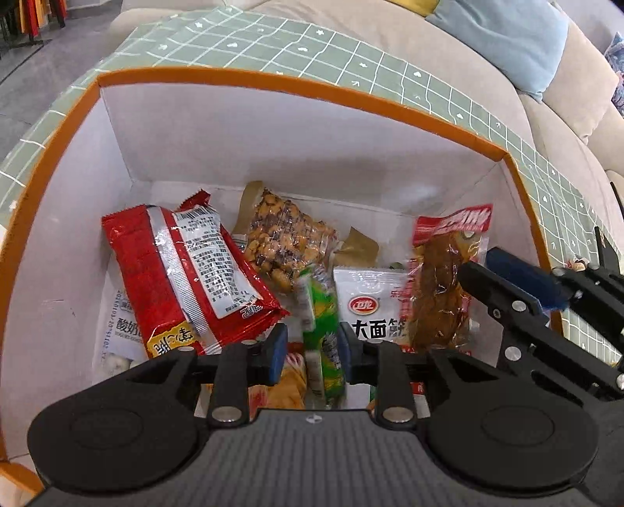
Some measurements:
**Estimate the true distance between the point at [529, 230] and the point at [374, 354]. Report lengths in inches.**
5.9 inches

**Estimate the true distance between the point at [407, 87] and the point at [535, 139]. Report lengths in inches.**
16.7 inches

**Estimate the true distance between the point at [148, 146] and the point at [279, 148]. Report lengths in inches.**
3.8 inches

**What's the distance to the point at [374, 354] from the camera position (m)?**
0.098 metres

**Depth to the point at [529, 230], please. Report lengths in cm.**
15.9 centimetres

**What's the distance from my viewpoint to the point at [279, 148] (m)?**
0.188 metres

